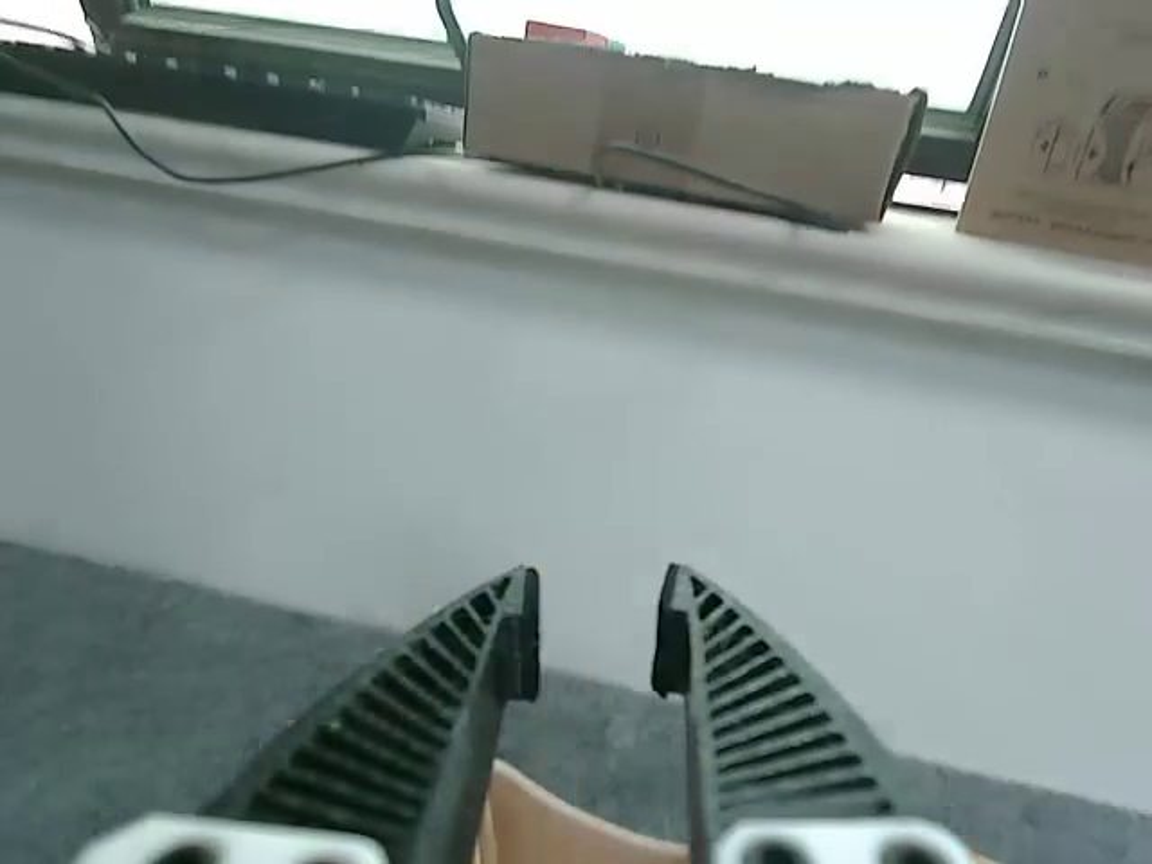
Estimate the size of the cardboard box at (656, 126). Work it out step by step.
True span ≈ 18.0 cm
Opposite edges: (468, 101), (903, 159)
Apparent span = √((903 - 468)² + (159 - 101)²) = 439 px
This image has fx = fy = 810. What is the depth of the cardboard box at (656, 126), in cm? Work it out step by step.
Distance from the camera = focal length · true span / apparent span = 810 · 18.0 / 439 = 33.2 cm
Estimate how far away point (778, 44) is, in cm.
67.2
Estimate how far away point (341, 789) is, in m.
0.081
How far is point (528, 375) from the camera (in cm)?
40.8
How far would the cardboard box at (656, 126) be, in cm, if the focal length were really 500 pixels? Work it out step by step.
Distance from the camera = focal length · true span / apparent span = 500 · 18.0 / 439 = 20.5 cm
